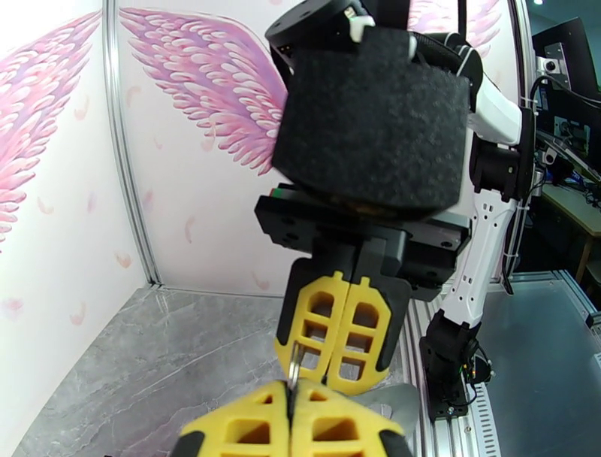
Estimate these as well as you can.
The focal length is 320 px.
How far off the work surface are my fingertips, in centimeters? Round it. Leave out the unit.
38
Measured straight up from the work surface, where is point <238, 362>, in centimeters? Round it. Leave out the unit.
0
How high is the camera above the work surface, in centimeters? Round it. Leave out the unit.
46
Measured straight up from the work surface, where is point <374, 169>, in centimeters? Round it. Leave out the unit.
44
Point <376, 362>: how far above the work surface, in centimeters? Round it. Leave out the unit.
36
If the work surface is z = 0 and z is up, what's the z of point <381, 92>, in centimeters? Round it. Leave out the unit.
46
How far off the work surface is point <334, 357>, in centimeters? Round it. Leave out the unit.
36
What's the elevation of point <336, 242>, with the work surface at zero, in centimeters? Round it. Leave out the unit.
40
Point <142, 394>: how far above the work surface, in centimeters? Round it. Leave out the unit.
0
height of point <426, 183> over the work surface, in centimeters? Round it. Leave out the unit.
44
